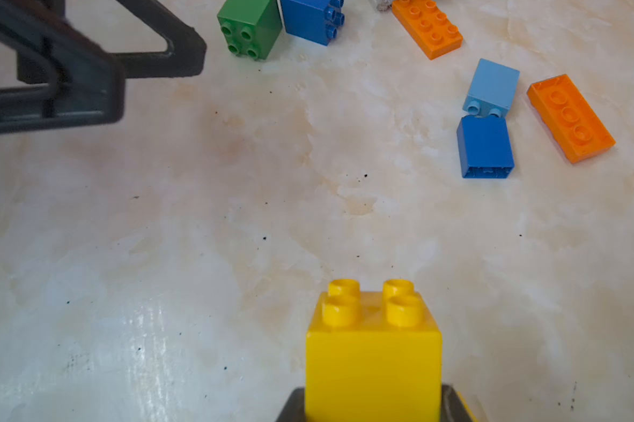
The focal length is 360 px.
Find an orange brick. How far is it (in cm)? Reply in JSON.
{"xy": [581, 134], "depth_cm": 26.5}
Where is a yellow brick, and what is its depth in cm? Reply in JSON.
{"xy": [374, 334], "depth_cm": 7.4}
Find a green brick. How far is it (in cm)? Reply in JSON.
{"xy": [249, 16], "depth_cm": 26.9}
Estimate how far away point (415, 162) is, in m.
0.258
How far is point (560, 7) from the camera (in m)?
0.334
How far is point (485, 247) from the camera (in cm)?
23.3
